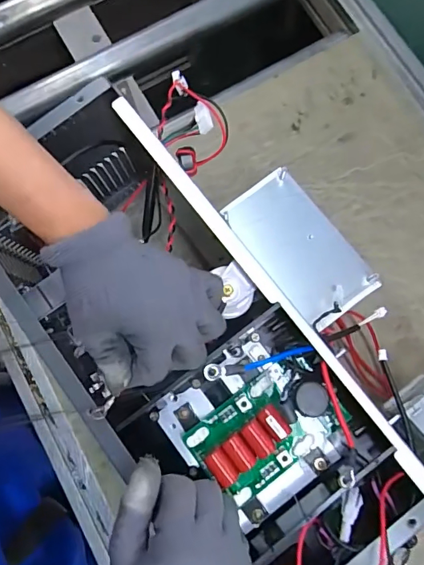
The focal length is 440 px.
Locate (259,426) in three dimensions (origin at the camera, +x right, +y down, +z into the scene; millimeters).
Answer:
(37, 111, 338)

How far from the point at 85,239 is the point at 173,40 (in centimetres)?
52.2

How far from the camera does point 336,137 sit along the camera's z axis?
0.600 m

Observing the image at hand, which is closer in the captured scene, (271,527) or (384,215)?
(271,527)

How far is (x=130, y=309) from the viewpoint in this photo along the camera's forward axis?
11.72 inches

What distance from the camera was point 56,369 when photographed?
349mm

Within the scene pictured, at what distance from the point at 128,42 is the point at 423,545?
0.766 m

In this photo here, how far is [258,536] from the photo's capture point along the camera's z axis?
35.6 centimetres

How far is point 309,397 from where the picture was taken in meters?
0.343

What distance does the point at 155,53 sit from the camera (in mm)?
688

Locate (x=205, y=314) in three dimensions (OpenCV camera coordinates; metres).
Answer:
(-0.005, 0.024, 0.334)

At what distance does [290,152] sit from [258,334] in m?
0.312

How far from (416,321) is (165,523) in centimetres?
40.6

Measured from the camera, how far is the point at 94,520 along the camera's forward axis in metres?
0.512

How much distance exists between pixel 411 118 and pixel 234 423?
1.613ft

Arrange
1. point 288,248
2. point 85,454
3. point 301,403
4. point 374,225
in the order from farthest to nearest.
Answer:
point 374,225
point 85,454
point 288,248
point 301,403

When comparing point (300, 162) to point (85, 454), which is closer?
point (85, 454)

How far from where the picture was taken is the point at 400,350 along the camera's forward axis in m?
0.544

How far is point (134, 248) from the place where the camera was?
1.045 feet

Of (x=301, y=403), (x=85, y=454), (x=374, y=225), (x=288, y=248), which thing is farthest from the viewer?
(x=374, y=225)

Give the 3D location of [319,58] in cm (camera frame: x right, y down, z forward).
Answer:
(15.2, -31.7, 62.4)

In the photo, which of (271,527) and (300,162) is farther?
(300,162)

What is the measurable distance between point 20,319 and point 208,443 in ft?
0.592
